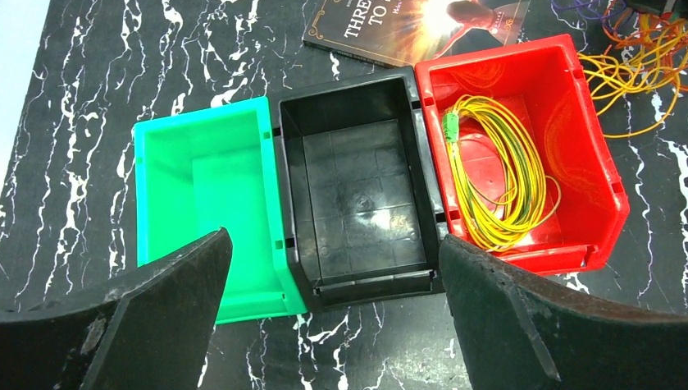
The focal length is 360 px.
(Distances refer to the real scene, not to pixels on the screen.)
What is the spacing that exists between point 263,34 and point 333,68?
0.093 m

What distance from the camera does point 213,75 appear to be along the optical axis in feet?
1.292

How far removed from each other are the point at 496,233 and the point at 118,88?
0.432m

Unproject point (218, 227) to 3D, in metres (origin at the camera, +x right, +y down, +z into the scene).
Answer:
(-0.127, 0.032, 0.355)

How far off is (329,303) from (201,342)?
18.4cm

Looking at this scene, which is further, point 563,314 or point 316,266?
point 316,266

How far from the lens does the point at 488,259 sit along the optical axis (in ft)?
0.364

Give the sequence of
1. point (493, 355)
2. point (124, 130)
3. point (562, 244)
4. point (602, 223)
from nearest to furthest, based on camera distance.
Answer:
1. point (493, 355)
2. point (602, 223)
3. point (562, 244)
4. point (124, 130)

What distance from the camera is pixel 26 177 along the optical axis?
1.307ft

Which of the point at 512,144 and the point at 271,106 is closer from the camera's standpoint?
the point at 271,106

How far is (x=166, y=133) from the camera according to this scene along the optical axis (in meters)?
0.304

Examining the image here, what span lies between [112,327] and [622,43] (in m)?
0.450

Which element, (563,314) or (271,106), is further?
(271,106)

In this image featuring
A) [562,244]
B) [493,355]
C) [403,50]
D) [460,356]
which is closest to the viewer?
[493,355]

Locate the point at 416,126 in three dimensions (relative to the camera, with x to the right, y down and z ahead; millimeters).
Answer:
(55, -52, 272)

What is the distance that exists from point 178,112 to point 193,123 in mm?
115

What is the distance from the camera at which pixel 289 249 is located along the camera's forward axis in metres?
0.263

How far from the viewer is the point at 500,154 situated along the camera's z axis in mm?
331

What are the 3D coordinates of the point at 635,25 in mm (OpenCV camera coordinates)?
(280, -163, 343)

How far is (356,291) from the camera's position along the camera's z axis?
11.39 inches

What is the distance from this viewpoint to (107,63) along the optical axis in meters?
0.415

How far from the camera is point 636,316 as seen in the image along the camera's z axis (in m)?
0.063

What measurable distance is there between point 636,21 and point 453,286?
0.383m
